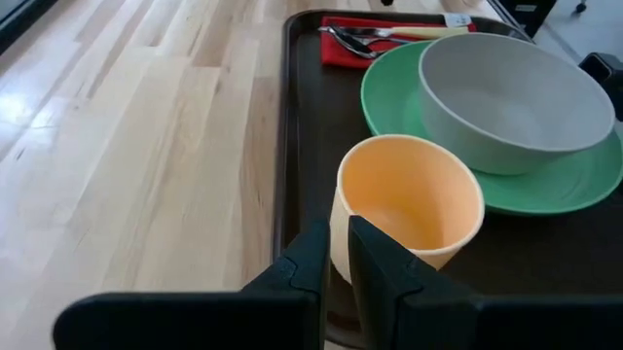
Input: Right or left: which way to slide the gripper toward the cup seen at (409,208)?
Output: Going by the photo, right.
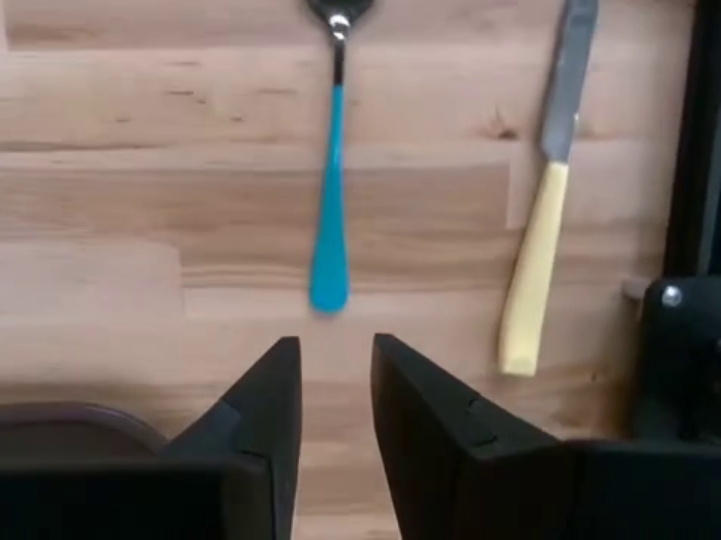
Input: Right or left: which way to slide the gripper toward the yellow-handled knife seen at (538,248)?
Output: Going by the photo, right.
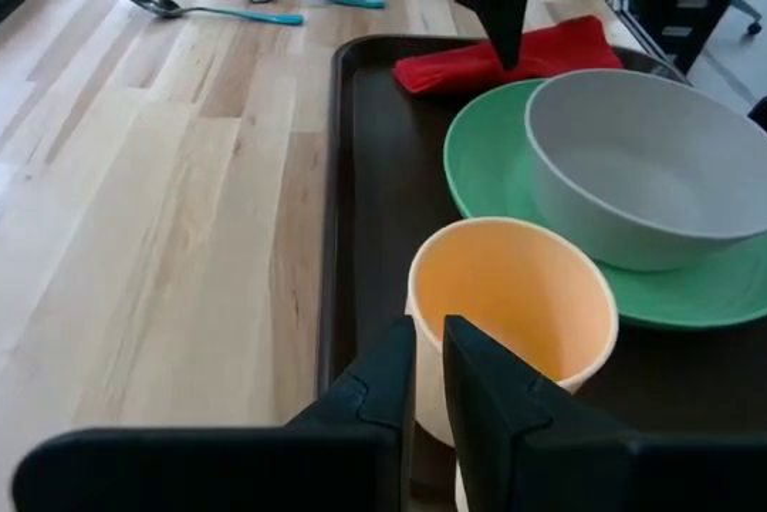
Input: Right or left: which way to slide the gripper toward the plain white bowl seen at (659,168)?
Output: Going by the photo, right.
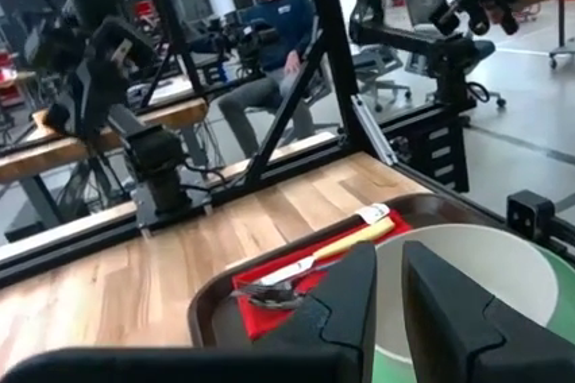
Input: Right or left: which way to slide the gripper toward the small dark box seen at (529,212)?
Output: Going by the photo, right.
